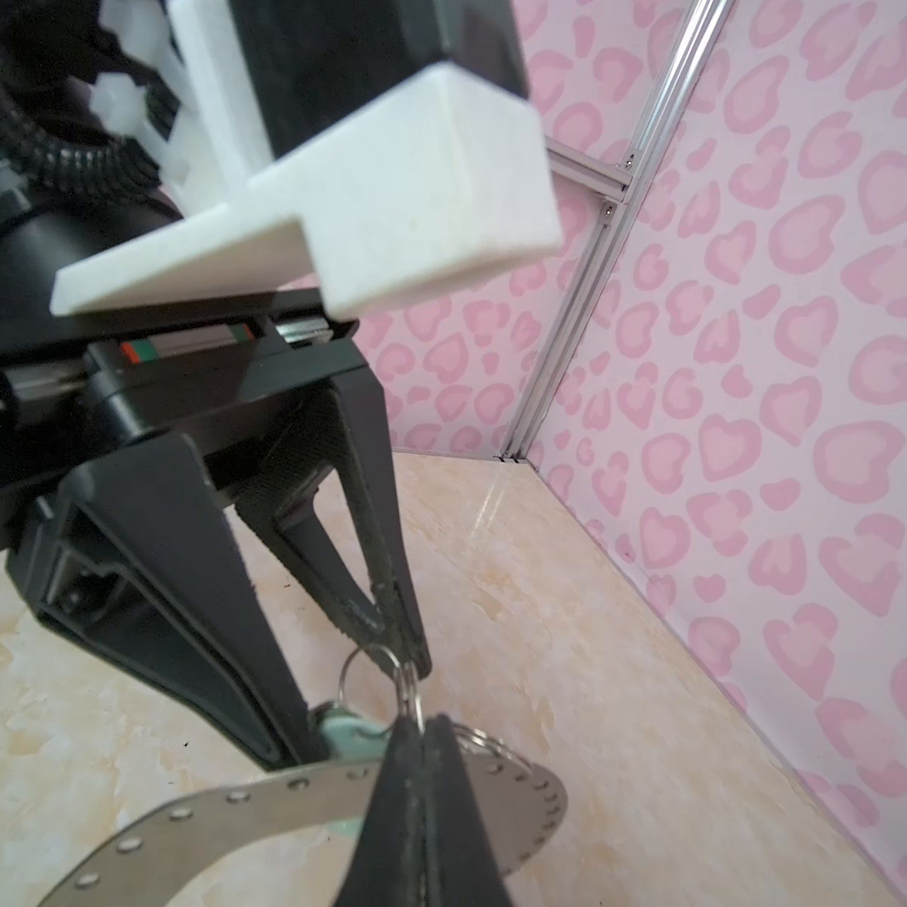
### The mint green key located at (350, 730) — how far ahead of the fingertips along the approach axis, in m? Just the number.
0.011

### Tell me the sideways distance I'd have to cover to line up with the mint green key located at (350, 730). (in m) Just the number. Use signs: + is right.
-0.016

